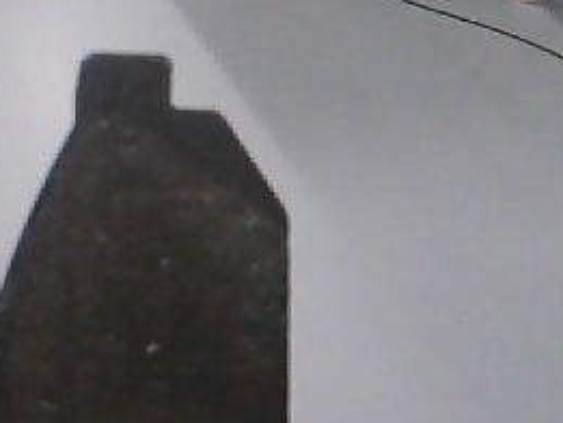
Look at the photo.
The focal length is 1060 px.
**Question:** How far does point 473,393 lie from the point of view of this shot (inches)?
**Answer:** About 63.6 in.

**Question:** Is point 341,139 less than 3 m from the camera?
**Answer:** yes

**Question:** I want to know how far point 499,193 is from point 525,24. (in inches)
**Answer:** About 28.3 in apart.

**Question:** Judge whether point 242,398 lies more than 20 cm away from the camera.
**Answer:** no

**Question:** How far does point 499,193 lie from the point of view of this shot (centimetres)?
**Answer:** 205.5 cm or so.

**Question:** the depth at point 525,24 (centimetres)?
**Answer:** Estimated at 263.0 cm.

